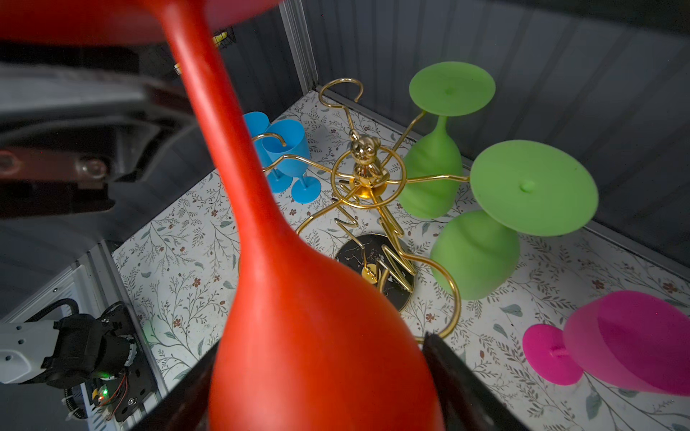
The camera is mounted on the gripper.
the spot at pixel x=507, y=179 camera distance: 17.7 cm.
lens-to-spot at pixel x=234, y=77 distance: 65.4 cm.
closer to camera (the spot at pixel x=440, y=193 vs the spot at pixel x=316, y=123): The spot at pixel x=440, y=193.
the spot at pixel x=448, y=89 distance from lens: 23.3 cm.
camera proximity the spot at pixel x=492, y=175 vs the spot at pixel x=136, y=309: The spot at pixel x=492, y=175.
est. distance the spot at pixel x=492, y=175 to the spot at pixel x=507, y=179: 1.0 cm.
